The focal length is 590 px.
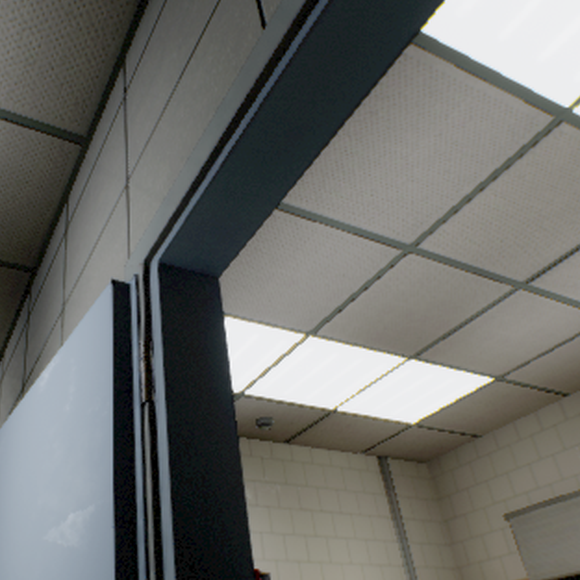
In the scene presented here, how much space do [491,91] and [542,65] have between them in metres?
0.20

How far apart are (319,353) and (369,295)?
0.74 metres

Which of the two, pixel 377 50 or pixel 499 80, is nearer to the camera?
pixel 377 50

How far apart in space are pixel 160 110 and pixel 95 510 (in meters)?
1.27

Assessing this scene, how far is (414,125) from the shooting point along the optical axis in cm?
310

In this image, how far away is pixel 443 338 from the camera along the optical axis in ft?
15.8

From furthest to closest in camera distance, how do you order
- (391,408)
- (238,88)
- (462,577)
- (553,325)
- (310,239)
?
(462,577), (391,408), (553,325), (310,239), (238,88)

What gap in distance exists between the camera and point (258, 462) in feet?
18.9

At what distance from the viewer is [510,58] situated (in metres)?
2.93

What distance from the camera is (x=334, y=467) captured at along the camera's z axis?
6288 millimetres

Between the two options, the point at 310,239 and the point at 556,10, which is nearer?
the point at 556,10

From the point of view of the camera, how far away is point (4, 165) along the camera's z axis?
9.06 feet

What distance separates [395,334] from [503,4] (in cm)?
241

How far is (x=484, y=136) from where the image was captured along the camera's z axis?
325cm

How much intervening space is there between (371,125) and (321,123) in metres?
1.71

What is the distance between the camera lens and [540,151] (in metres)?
3.41

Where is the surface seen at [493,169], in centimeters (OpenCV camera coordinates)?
(100, -59, 345)

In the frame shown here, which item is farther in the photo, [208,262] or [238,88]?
[208,262]

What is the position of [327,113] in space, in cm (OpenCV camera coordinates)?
(6, -37, 139)

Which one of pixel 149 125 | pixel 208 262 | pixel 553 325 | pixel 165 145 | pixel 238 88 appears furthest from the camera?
pixel 553 325

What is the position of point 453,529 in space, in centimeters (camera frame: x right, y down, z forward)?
(172, 264, 662)

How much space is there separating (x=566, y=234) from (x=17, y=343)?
343 centimetres

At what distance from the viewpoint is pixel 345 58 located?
1298 millimetres
